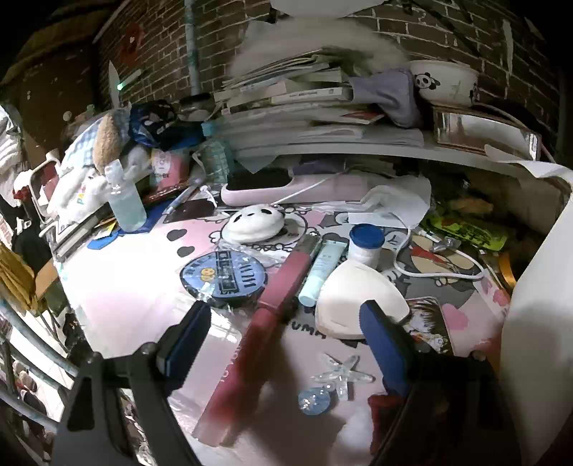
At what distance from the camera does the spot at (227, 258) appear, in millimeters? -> About 183 mm from the camera.
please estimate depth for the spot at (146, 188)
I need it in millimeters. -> Looks like 334 mm.
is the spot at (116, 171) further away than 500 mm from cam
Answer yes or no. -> no
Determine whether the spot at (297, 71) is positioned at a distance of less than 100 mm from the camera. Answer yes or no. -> no
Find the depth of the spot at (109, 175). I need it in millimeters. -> It's about 215 mm away.
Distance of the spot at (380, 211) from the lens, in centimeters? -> About 25.6 cm.
